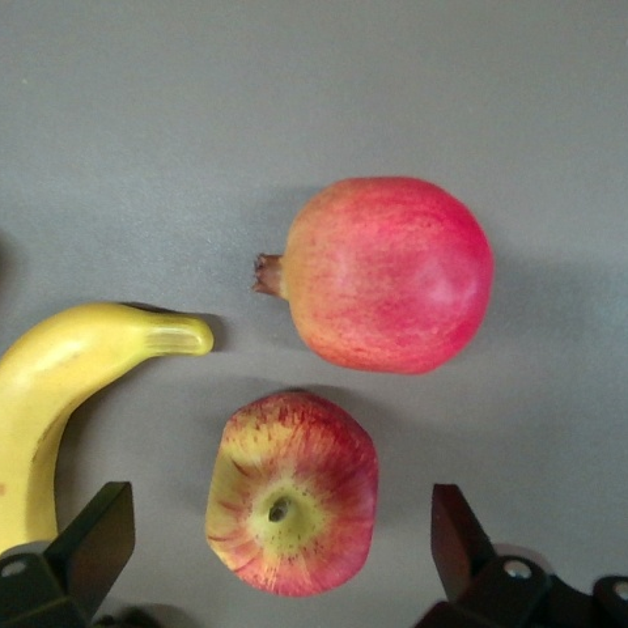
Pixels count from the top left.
**Question:** Mirror the photo across its vertical centre line. From the banana at x=37, y=424, which way is the apple at x=293, y=492 now, left or right?
**Answer:** Left

**Question:** From the camera's angle, does the banana at x=37, y=424 head right if it's pushed away from the apple at x=293, y=492?
**Answer:** No

